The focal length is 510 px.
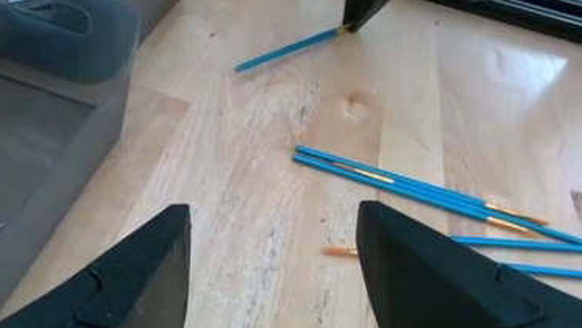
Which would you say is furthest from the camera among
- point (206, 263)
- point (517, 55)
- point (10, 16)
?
point (517, 55)

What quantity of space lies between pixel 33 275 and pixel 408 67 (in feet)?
1.15

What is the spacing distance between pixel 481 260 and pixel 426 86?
0.39m

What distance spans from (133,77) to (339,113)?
15.9 cm

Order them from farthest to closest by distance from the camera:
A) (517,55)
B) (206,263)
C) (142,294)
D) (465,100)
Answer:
(517,55)
(465,100)
(206,263)
(142,294)

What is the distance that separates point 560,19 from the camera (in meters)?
0.57

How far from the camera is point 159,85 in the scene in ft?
1.20

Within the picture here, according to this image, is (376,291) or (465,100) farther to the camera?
(465,100)

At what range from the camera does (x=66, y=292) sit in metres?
0.07

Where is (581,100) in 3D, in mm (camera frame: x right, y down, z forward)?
(261, -59, 491)

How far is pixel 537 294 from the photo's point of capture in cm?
7.1

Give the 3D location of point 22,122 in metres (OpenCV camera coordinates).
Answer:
(-0.173, -0.026, 0.305)

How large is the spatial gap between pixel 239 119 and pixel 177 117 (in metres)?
0.04

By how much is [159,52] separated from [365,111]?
0.556 feet

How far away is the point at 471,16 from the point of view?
22.34 inches

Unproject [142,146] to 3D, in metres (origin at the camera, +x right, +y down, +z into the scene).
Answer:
(-0.097, -0.012, 0.320)

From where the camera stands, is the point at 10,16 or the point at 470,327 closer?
the point at 470,327

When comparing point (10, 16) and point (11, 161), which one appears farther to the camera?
point (10, 16)

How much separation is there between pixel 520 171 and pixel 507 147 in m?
0.03

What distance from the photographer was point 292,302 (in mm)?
273

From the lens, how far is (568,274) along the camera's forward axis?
1.096 feet

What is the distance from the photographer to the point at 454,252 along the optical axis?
0.275 ft

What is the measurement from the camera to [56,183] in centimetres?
23.5
